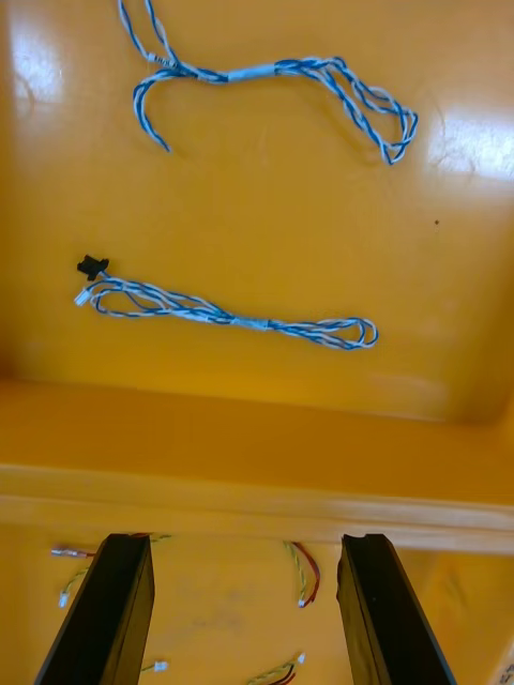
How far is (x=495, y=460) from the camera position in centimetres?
22.5

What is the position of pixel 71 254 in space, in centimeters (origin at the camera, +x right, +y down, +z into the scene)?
(-8.5, -4.2, 20.3)

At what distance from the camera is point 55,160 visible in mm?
187

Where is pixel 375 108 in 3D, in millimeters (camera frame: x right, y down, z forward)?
(57, -104, 187)

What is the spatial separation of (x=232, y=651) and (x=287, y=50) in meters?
0.38

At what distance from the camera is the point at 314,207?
0.659ft

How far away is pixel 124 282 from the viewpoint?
20.6cm

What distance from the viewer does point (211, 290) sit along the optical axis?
8.36 inches

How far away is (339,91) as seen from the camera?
0.18 meters

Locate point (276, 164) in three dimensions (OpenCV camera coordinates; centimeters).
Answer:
(1.3, -8.2, 19.3)

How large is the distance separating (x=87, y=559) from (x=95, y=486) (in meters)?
0.13

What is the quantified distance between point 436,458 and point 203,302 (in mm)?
145

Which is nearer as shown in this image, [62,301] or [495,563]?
[62,301]

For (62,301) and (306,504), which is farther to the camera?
(62,301)

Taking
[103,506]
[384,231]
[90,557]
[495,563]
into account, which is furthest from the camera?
[90,557]

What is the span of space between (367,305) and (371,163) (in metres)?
0.07

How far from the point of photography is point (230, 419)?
223 mm

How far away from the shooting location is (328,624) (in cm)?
30.8

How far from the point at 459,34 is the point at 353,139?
0.06 meters

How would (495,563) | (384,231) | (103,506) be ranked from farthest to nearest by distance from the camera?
(495,563)
(384,231)
(103,506)

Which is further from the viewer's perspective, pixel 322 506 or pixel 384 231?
pixel 384 231

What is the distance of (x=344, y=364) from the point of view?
23.2 cm

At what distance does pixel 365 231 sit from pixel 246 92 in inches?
3.28
